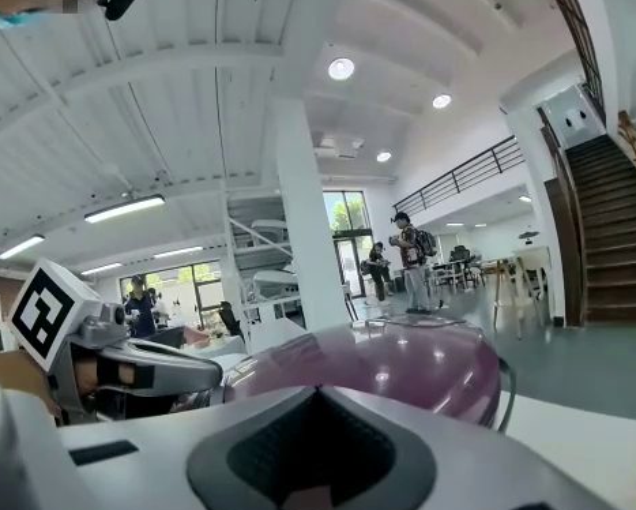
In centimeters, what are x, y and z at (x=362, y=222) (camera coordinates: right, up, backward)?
(173.8, 126.6, -795.3)

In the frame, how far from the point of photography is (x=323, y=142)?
644.5 cm

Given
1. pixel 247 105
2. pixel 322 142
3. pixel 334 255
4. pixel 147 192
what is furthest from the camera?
pixel 322 142

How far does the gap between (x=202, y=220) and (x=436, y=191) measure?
6.90 m

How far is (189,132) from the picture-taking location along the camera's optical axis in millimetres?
1917

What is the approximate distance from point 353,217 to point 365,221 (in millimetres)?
514

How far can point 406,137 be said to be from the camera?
23.360 ft

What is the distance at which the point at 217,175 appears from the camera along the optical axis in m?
2.83

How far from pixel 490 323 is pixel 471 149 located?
18.432 feet

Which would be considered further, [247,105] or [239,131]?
[239,131]

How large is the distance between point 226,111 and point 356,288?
22.296 feet

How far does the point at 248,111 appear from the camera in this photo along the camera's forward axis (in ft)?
6.24

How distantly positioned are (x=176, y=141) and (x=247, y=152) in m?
0.89

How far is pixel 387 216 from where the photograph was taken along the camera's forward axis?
319.66 inches

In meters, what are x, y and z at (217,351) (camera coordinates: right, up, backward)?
(-1.049, -0.961, -1.848)

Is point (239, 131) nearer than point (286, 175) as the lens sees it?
No

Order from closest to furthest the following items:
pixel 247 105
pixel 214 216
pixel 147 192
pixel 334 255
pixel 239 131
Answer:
pixel 334 255, pixel 247 105, pixel 239 131, pixel 147 192, pixel 214 216

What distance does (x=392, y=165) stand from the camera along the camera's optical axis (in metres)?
7.97

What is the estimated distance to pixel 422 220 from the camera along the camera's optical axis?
7025 millimetres

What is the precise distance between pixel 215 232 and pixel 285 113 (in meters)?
3.70

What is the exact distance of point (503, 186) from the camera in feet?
14.10

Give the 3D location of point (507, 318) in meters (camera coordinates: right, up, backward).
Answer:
(2.263, -0.678, -1.845)

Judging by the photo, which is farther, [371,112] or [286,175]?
[371,112]
